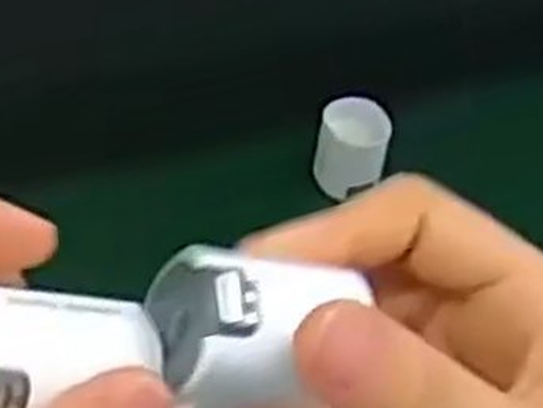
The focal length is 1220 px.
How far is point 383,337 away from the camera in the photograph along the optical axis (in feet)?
0.735

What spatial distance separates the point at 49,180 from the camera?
0.993 metres

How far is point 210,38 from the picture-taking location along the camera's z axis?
0.946m

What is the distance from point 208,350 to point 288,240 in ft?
0.133

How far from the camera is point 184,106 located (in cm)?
96.4

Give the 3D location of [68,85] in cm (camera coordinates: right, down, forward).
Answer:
(-16.4, -9.5, 97.4)

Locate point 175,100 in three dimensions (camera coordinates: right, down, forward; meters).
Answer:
(-0.076, -0.082, 0.965)

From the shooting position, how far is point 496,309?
0.256 m

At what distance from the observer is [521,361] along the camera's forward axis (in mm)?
254

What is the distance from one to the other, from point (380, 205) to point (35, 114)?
75.6 centimetres

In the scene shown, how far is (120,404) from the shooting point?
0.219 meters

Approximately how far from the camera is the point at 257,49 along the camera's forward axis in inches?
36.89

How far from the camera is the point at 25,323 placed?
22.6 centimetres

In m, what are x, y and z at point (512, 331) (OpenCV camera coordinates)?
(0.049, 0.026, 0.255)

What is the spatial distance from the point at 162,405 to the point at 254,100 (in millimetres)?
738

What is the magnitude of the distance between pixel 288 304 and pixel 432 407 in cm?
3.1
